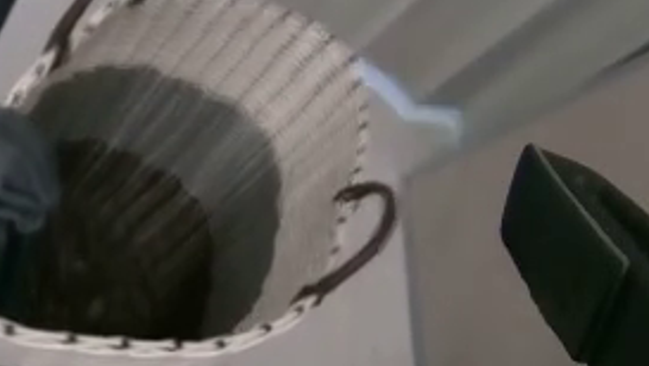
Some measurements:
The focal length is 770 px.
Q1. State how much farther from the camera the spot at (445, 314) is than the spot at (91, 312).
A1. 369 mm

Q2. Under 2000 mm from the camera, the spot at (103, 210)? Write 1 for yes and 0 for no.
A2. 1

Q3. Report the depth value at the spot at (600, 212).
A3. 178 mm

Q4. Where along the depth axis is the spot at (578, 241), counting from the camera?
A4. 179 mm

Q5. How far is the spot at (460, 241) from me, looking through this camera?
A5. 1420 mm

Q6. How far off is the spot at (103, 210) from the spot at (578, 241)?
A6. 917 mm

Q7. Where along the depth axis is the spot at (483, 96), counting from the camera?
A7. 1682 mm

